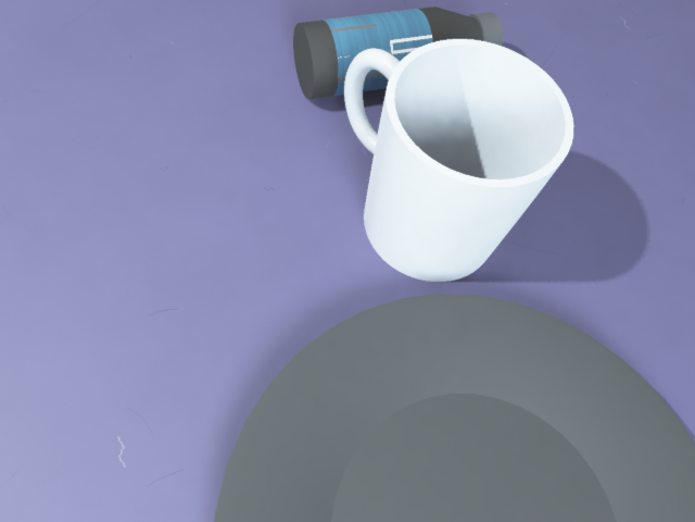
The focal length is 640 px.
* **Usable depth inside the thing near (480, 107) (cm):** 9.1
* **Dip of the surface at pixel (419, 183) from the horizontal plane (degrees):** 88
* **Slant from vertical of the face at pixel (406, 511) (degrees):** 90
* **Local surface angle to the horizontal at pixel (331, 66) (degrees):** 57
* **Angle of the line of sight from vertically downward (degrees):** 30
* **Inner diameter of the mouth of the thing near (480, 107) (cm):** 7.7
